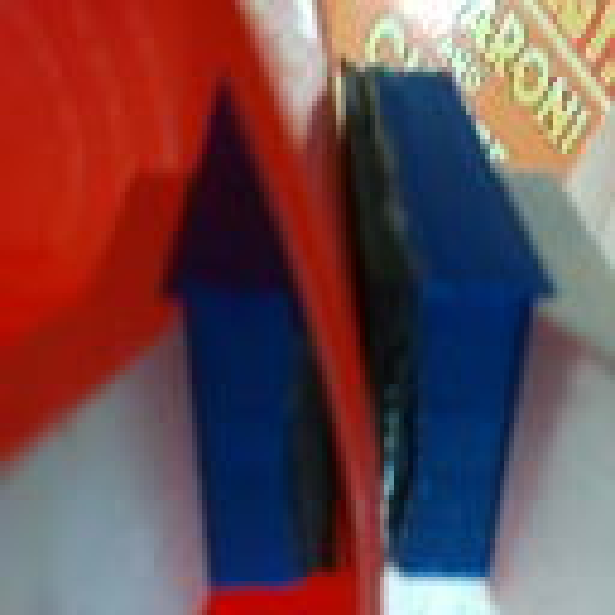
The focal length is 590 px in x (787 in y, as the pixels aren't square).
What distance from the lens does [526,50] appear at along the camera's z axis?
24.9cm

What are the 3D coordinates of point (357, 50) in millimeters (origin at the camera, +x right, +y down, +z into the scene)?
(21, -80, 248)

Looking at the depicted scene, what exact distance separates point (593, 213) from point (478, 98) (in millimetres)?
74

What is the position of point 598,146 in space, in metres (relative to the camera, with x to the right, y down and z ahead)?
(0.130, -0.054, 0.269)

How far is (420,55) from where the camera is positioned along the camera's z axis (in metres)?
0.250

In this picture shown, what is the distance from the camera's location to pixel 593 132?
26.2 cm

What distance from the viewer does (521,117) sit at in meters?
0.260

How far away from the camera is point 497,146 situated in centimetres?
26.5

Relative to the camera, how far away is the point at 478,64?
251 mm

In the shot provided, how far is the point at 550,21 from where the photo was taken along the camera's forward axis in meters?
0.245

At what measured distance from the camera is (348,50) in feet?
0.813

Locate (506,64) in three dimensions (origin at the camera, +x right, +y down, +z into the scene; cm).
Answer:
(8.3, -7.6, 25.1)

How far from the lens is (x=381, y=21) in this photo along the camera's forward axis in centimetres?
24.4
